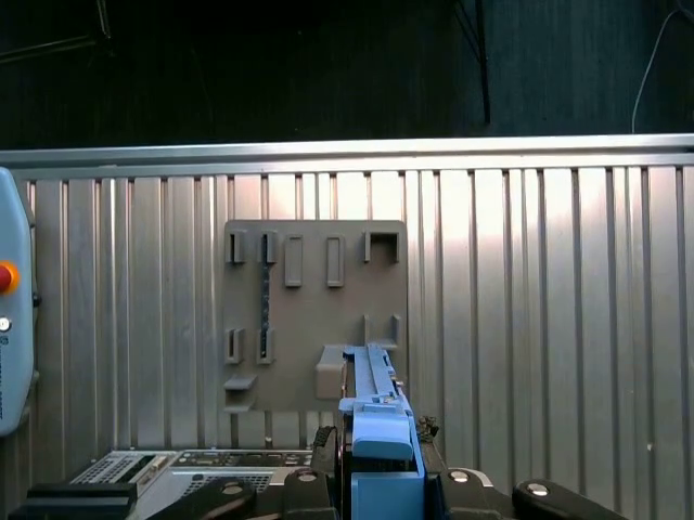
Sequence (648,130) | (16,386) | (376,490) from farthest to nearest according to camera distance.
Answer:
(648,130)
(16,386)
(376,490)

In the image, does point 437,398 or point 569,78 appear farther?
point 569,78

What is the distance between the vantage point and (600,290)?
1.588 feet

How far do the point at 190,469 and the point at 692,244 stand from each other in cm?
59.9

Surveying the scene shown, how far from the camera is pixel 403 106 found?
4.148 ft

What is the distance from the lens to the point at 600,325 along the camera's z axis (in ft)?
1.586

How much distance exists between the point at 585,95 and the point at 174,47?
1.241 m

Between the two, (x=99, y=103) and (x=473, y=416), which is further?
(x=99, y=103)

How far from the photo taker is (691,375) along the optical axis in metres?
0.480

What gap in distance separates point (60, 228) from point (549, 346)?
22.91 inches

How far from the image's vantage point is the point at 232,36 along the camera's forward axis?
1293 millimetres

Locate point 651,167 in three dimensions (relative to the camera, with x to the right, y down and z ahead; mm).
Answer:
(346, -111, 482)

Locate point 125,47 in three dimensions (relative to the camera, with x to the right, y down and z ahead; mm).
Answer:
(-682, -670, 1306)

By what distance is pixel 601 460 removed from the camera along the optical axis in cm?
48.2

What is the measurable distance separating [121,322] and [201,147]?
22.3cm

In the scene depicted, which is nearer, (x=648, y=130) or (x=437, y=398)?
(x=437, y=398)

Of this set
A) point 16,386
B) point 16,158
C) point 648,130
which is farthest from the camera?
point 648,130

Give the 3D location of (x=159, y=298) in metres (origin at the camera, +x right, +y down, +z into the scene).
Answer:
(-0.217, 0.039, 0.495)

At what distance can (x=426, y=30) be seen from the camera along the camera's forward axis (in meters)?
1.267

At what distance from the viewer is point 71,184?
0.497 meters

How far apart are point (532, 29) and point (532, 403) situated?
3.923 ft

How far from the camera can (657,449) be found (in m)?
0.481

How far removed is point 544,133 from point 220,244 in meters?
1.107
